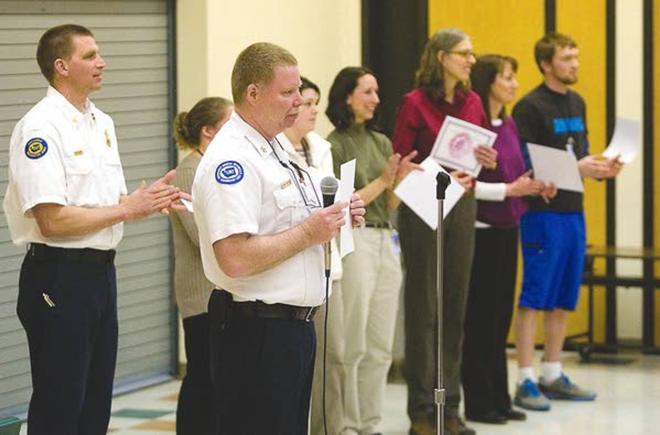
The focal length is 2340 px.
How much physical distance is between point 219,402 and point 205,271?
0.36 meters

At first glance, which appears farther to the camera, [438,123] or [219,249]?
[438,123]

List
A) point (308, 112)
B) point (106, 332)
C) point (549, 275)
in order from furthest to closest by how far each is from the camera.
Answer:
point (549, 275)
point (308, 112)
point (106, 332)

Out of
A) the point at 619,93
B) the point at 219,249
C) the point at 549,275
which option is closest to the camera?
the point at 219,249

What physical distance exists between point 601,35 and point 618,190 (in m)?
1.00

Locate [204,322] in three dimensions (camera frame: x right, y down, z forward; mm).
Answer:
(-472, 396, 8791)

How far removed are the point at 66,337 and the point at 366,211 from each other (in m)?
2.63

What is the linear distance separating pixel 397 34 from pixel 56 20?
4.59 meters

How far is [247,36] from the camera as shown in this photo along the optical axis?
1351 cm

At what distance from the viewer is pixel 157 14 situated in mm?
13005

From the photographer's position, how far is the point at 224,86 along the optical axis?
1312 centimetres

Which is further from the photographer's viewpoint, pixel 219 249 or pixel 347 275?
pixel 347 275

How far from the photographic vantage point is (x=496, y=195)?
11123 millimetres

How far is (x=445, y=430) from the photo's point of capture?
10755mm

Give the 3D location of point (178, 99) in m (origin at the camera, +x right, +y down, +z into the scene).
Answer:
(-0.85, -0.66, 13.11)

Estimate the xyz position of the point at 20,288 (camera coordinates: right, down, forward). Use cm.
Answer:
(-102, 23, 769)

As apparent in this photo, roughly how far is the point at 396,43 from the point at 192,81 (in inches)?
123

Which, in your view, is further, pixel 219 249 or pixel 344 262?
pixel 344 262

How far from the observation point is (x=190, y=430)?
350 inches

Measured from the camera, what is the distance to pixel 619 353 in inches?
589

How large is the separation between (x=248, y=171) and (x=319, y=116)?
876 cm

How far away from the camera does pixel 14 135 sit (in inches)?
303

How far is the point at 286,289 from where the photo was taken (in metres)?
6.24
